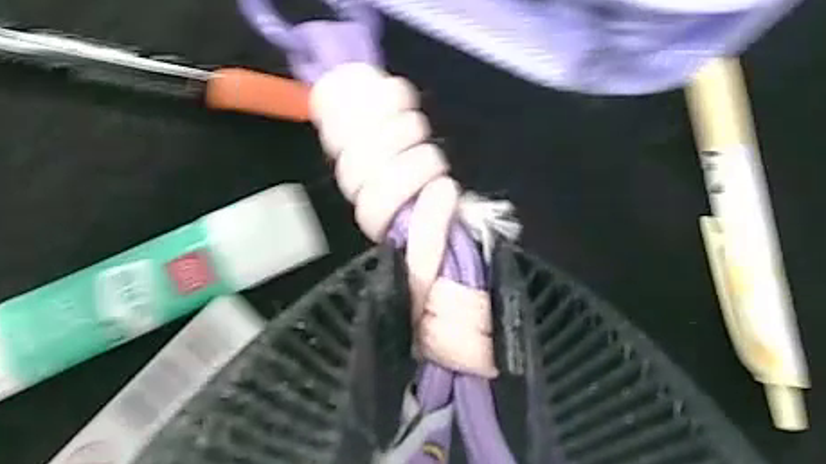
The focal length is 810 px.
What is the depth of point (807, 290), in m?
0.226
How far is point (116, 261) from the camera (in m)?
0.183
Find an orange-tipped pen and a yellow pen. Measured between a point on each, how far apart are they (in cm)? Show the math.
Orange-tipped pen: at (128, 69), depth: about 21.7 cm
Yellow pen: at (738, 236), depth: about 22.1 cm
Offset in the image plane: about 16.9 cm
Depth offset = 22.1 - 21.7 = 0.4 cm
Straight-line distance = sqrt(offset in the image plane^2 + depth offset^2) = sqrt(16.9^2 + 0.4^2) = 16.9 cm
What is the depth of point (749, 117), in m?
0.243
